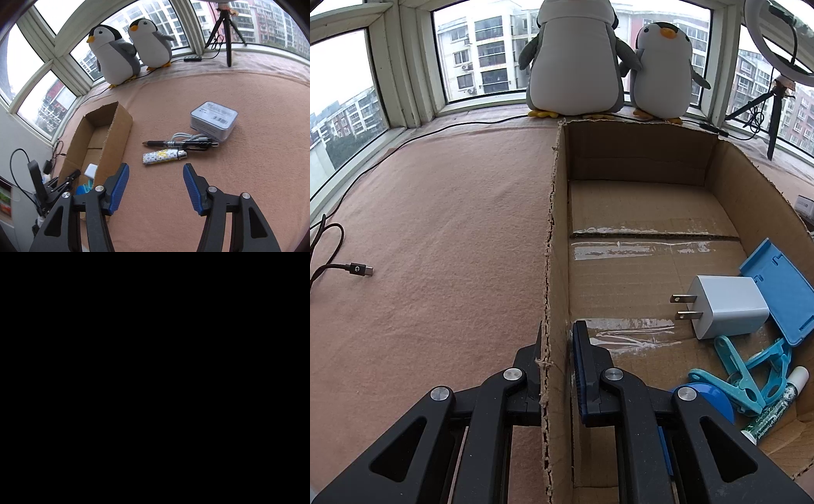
camera depth of the box seen at 116,131 (inches)	9
the patterned lighter seen at 164,156 depth value (inches)	8
far object the black pen seen at 182,144 vs the grey tin seen at 214,120	black pen
the surface at 236,138 z-depth (inches)	7
the surface at 94,63 vs the surface at 142,90 nearer	surface at 142,90
